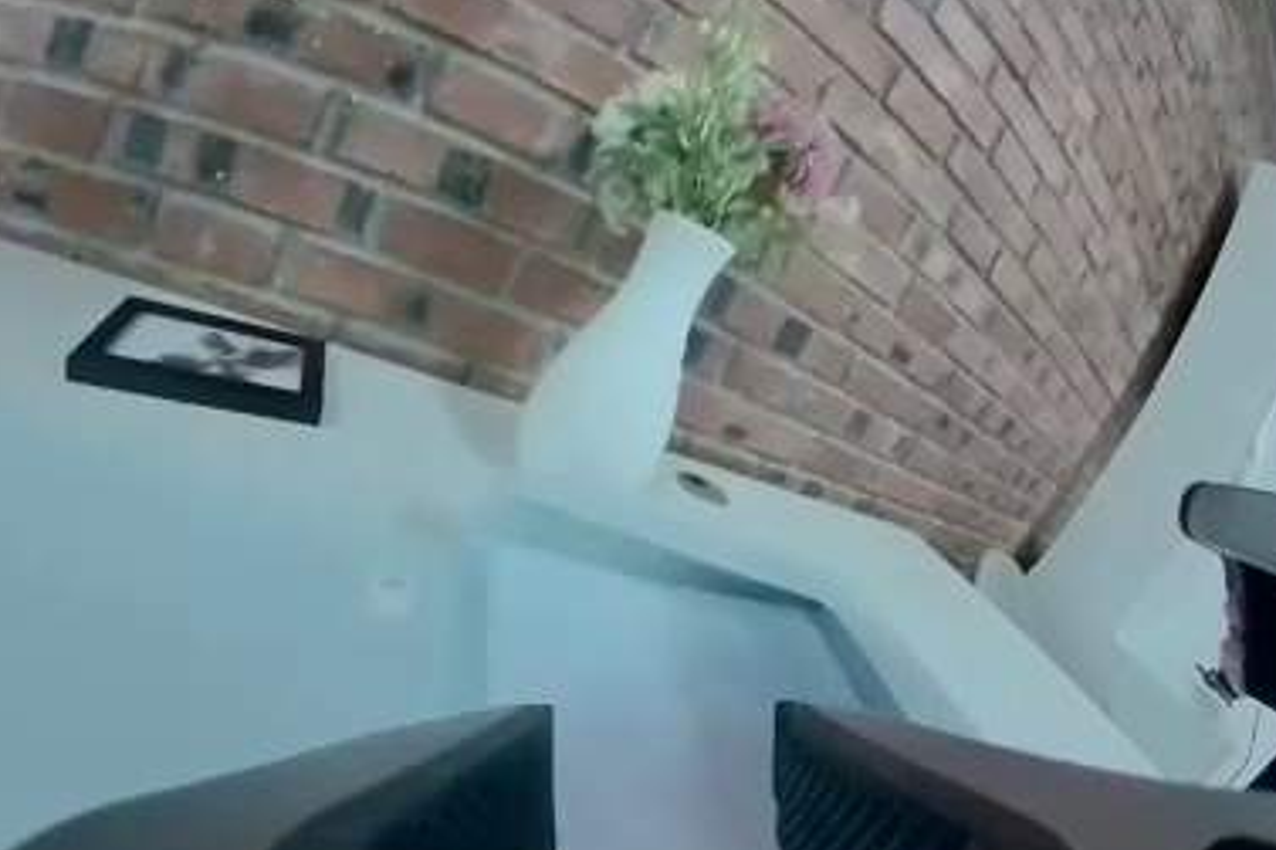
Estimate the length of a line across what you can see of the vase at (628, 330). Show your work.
Physical size ≈ 18.2 cm
Edges: (577, 480), (668, 214)
Size in the image = √((668 − 577)² + (480 − 214)²) = 281 px
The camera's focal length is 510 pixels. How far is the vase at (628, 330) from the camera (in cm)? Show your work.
Depth = focal length × physical size ÷ size in the image = 510 × 18.2 ÷ 281 = 33.0 cm
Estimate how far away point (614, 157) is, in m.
0.307
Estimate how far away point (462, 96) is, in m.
0.340
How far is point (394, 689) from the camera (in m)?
0.169
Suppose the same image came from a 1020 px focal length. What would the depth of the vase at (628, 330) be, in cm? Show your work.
Depth = focal length × physical size ÷ size in the image = 1020 × 18.2 ÷ 281 = 66.1 cm
